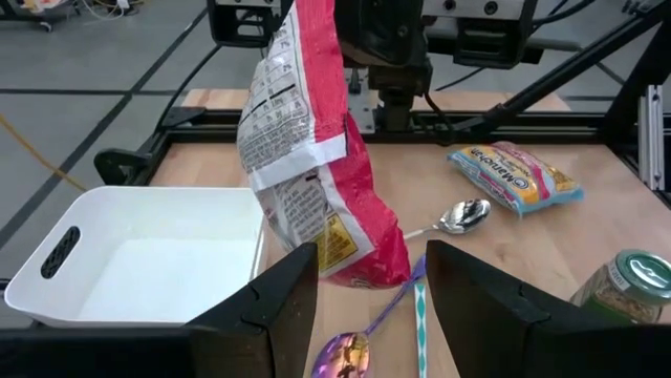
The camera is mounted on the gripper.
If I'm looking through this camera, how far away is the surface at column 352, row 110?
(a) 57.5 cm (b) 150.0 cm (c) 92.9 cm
a
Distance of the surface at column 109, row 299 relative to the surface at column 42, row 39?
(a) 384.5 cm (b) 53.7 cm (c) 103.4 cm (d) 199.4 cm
a
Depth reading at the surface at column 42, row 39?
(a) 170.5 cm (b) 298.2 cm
b
